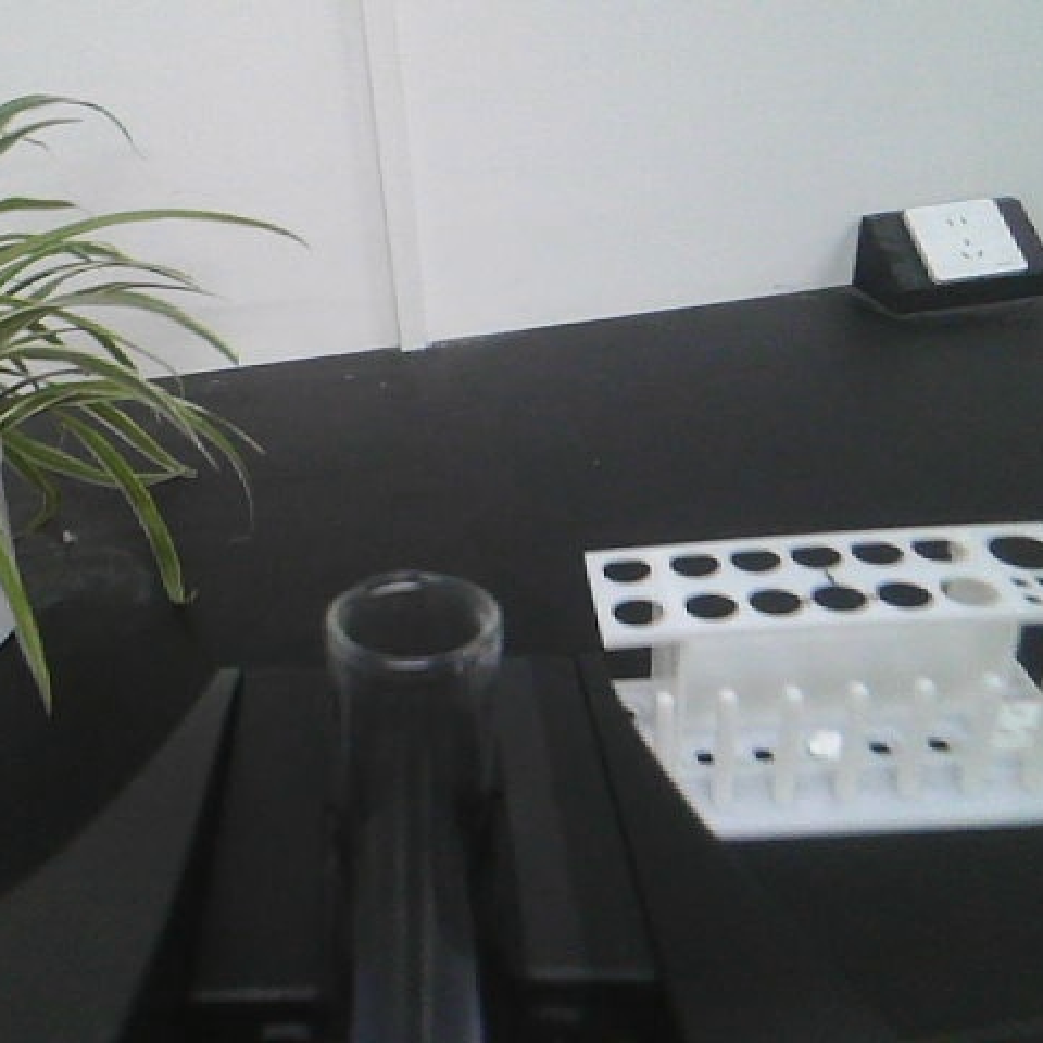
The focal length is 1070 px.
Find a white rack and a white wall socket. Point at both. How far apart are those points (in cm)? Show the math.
White rack: pixel (835, 685), depth ≈ 50.5 cm
White wall socket: pixel (965, 240), depth ≈ 98.6 cm
Offset across the image ≈ 44.1 cm
Depth offset = 98.6 - 50.5 = 48.1 cm
Total distance = sqrt(offset across the image^2 + depth offset^2) = sqrt(44.1^2 + 48.1^2) = 65.3 cm
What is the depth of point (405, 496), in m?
0.79
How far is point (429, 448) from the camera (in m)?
0.85
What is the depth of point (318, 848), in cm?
8.9
